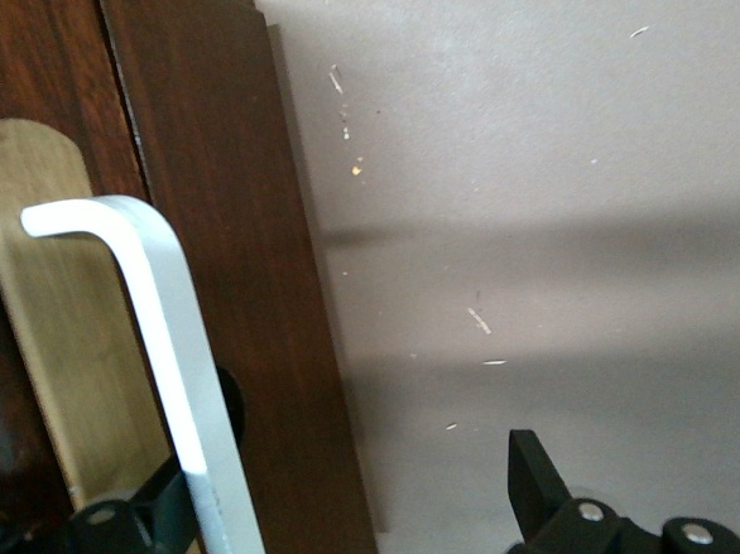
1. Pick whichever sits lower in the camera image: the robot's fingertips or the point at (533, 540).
the point at (533, 540)
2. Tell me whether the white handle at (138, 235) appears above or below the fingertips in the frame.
above
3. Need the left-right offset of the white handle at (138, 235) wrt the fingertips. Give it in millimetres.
49 to the left
